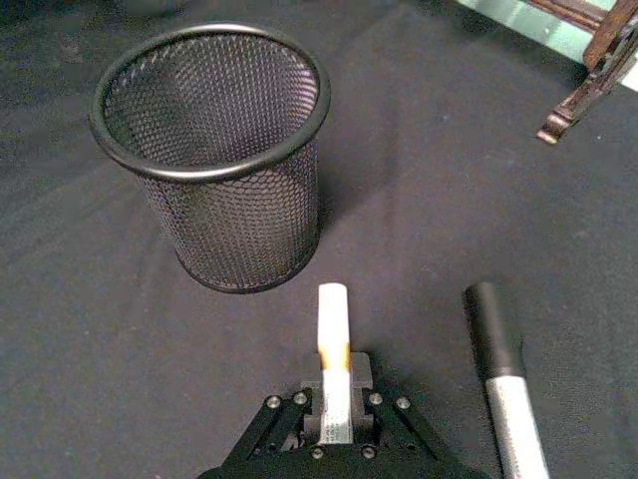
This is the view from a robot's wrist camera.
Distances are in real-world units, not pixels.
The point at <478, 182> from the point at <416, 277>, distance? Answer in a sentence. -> It's about 3.3 in.
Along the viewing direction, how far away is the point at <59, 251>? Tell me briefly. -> 8.5 in or so.
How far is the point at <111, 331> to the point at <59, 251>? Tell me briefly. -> 2.4 in or so.
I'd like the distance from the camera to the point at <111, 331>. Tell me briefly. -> Estimated at 7.5 in.
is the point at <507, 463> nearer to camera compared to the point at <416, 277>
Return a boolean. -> true
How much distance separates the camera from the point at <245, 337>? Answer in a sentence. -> I'd say 7.5 in.
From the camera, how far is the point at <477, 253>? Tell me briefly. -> Estimated at 8.6 in.
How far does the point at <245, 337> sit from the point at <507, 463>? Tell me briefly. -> Estimated: 4.9 in.
